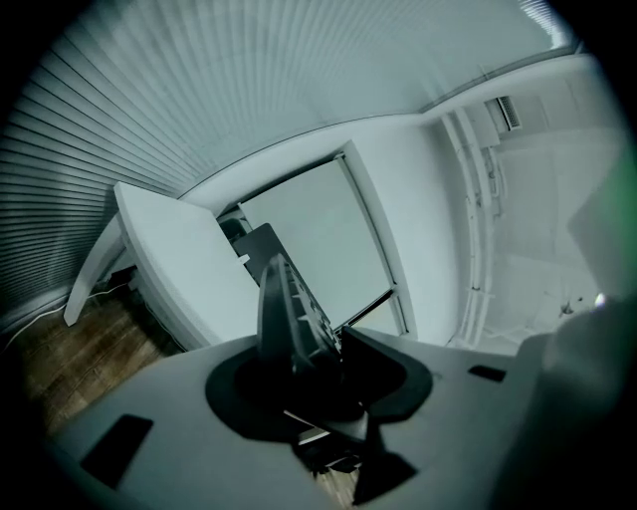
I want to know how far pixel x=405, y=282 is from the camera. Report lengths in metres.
1.245 m.

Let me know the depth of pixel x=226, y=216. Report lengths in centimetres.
113.0 cm.

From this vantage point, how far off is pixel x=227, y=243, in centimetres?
74.4 cm.

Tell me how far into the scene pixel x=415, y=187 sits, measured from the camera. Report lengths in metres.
1.096 m.

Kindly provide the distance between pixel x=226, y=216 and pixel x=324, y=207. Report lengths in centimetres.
82.1 cm.

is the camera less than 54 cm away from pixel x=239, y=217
No.

